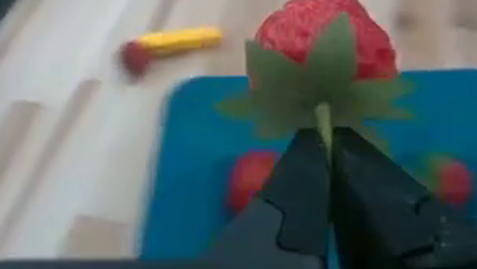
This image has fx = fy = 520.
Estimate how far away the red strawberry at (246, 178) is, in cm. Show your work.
Real span ≈ 3.7 cm
Edges: (229, 207), (263, 151)
Span in the image = √((263 − 229)² + (207 − 151)²) = 66 px
Distance = focal length × real span ÷ span in the image = 520 × 3.7 ÷ 66 = 29.2 cm
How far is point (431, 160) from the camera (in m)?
0.293
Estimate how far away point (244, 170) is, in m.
0.289
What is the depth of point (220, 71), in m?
0.379
